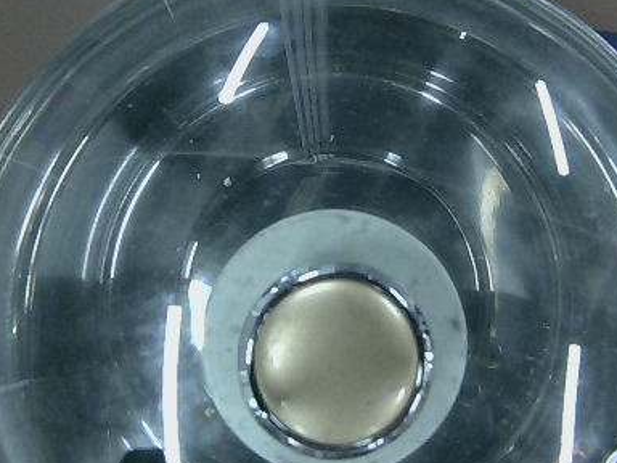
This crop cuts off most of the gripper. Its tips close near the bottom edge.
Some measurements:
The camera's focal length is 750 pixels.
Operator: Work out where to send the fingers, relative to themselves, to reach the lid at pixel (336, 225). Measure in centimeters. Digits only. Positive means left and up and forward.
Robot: +1.1, +4.5, +3.2
